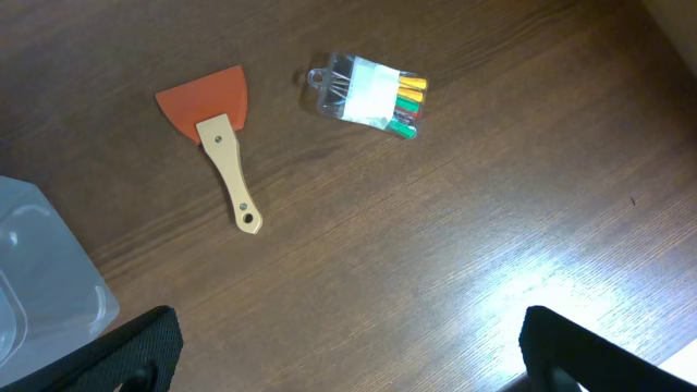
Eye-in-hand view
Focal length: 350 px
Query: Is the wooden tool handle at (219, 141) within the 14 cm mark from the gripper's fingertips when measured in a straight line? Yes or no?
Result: No.
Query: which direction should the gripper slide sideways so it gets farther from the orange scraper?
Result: Right.
